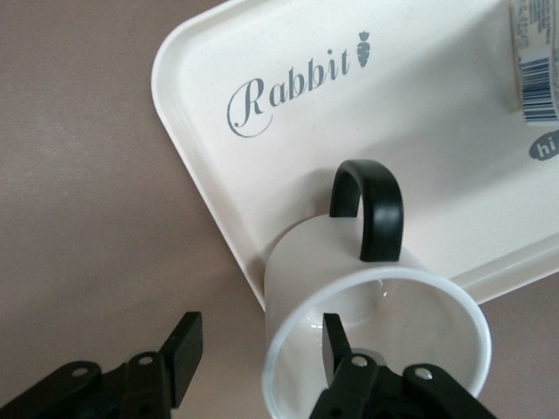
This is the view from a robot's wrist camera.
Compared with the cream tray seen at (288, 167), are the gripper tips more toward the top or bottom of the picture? Bottom.
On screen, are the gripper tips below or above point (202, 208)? Below.
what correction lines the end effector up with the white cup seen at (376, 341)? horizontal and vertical Right 0.070m and down 0.023m.
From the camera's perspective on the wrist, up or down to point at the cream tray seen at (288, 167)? Up.
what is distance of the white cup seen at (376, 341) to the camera Approx. 0.213m.
